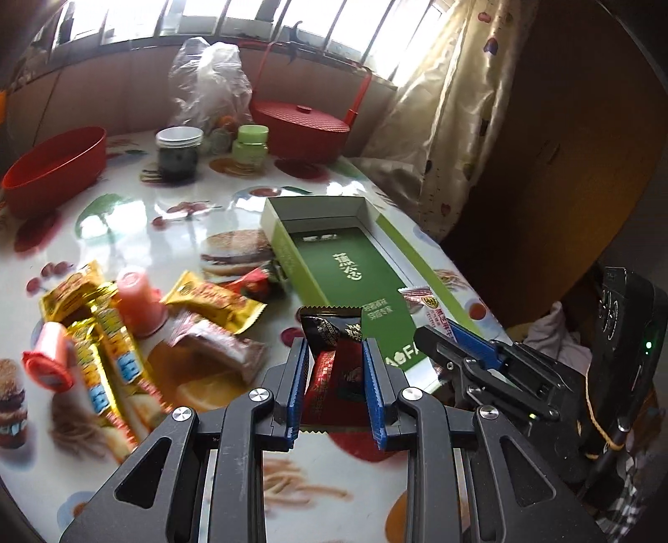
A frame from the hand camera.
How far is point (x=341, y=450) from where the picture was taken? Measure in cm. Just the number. 15.7
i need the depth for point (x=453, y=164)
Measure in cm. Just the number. 65.0
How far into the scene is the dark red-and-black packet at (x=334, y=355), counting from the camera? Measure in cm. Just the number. 10.9
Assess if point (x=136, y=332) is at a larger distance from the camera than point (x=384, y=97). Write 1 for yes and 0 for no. 0
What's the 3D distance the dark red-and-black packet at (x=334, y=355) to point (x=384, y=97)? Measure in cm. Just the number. 84.7
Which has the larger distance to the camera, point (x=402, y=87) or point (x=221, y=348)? point (x=402, y=87)
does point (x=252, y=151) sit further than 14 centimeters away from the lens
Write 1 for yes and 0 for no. 1
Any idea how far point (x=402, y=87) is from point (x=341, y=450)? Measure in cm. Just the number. 91.7
